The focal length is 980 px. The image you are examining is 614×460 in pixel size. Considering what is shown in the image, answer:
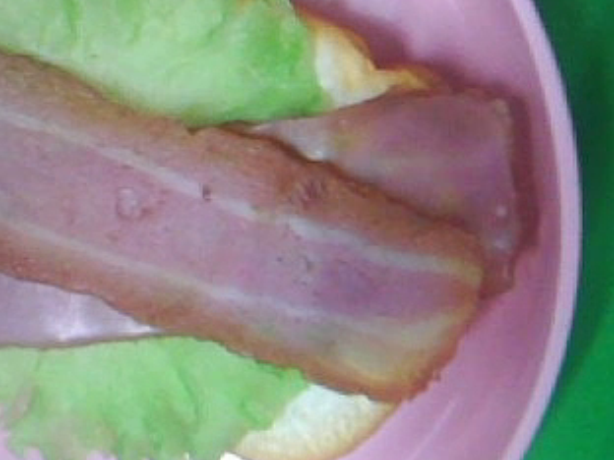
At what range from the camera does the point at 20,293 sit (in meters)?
0.213

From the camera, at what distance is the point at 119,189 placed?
201 mm

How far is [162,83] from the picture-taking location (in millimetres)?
200

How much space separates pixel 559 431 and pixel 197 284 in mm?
88

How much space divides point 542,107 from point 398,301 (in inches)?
1.86

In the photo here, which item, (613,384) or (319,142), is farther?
(613,384)

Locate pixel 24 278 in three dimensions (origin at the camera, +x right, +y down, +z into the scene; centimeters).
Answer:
(-5.9, 1.0, 21.0)

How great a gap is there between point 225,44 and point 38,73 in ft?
0.124

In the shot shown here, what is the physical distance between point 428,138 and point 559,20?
40mm

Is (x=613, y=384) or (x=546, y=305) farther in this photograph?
(x=613, y=384)

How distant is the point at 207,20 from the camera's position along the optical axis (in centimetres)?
19.4

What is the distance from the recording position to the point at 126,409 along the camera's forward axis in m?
0.215

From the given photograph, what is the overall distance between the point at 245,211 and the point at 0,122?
51 mm

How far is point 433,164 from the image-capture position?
7.47 inches

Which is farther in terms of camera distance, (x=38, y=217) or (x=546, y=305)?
(x=38, y=217)

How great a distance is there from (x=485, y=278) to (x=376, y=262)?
0.071ft

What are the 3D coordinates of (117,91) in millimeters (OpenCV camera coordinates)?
(-38, -28, 203)

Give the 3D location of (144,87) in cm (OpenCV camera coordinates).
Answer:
(-3.2, -2.8, 20.1)

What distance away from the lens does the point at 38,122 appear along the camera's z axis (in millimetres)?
200

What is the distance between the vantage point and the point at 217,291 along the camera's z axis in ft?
0.665

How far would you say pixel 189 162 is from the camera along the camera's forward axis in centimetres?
19.9
